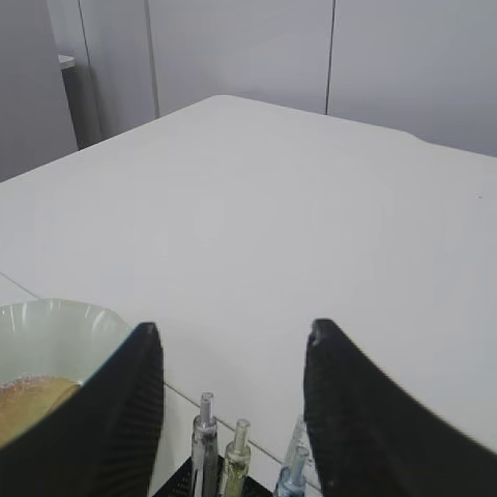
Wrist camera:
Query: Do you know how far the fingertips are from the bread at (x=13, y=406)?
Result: The gap is 25.5 centimetres.
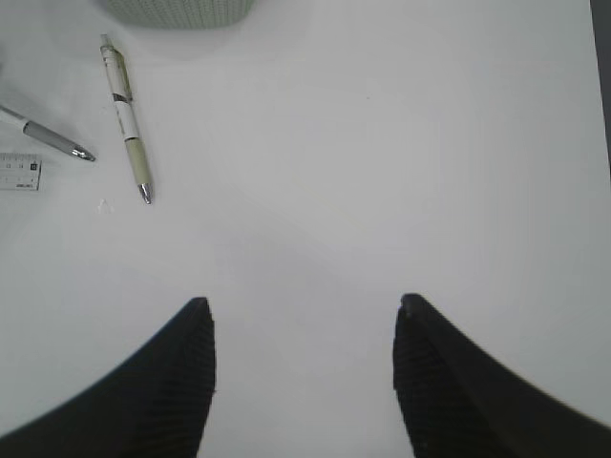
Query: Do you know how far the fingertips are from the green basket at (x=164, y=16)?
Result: The gap is 33.7 centimetres.
